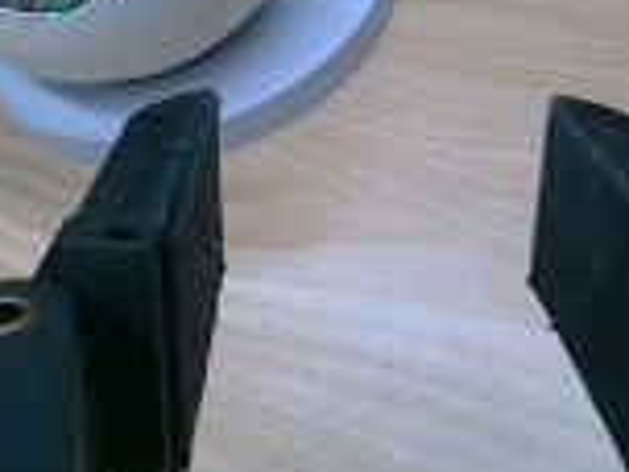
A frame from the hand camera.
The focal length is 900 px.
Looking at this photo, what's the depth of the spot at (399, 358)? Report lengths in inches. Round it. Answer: The camera is 10 inches from the spot at (399, 358).
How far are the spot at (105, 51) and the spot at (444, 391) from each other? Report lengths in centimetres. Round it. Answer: It's about 14 centimetres.
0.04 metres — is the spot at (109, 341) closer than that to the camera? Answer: No
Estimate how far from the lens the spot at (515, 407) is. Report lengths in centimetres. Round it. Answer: About 24 centimetres from the camera.
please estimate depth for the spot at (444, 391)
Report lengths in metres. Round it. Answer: I'd say 0.24 metres.
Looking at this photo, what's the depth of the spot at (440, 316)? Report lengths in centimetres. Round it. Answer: Around 26 centimetres.
